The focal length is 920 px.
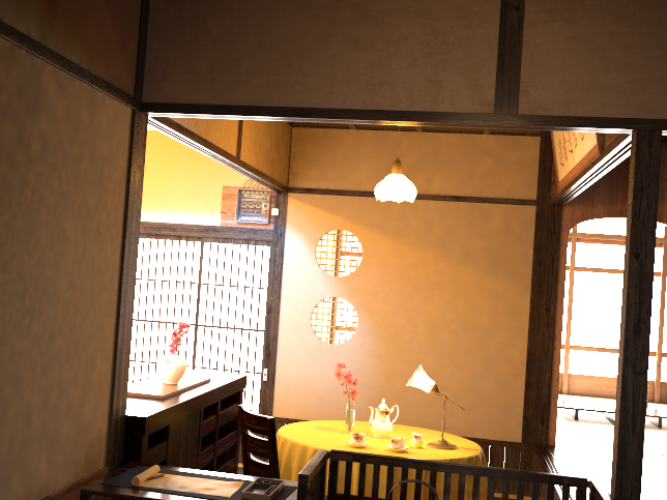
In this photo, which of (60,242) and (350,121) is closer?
(60,242)

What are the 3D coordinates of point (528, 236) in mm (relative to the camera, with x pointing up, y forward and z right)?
(115, 7924, 1647)

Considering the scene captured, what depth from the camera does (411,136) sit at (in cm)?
809

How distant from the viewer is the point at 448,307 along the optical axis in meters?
7.99

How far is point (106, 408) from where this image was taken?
4.19m

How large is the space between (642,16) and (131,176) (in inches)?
94.1

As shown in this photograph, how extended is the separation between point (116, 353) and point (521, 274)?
451cm

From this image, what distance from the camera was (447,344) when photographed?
798cm

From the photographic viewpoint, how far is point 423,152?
26.5 feet

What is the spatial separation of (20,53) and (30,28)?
12 centimetres

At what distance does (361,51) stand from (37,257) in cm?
177

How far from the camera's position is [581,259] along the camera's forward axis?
16138 millimetres

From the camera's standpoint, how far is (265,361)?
8175 millimetres

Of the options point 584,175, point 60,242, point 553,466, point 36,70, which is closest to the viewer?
point 36,70

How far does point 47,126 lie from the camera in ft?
11.2

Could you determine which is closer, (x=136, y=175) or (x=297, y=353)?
(x=136, y=175)

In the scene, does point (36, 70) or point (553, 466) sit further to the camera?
point (553, 466)

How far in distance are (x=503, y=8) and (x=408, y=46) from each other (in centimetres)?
45

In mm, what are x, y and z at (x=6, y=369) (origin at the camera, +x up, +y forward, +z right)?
(-426, 3209, -1167)

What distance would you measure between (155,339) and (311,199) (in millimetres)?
3223

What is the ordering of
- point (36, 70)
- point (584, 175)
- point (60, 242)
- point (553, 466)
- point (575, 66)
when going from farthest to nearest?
1. point (553, 466)
2. point (584, 175)
3. point (575, 66)
4. point (60, 242)
5. point (36, 70)

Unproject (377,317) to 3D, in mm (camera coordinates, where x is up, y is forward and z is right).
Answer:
(-587, 8064, 380)

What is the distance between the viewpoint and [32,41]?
321 cm
